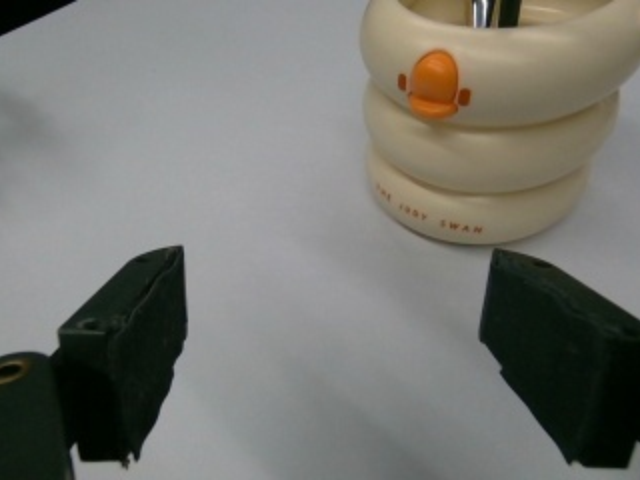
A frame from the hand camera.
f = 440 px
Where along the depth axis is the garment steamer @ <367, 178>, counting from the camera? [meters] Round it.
Garment steamer not found
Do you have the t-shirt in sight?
No
Camera distance of point <279, 211>? [meters] Round it.
About 0.24 m
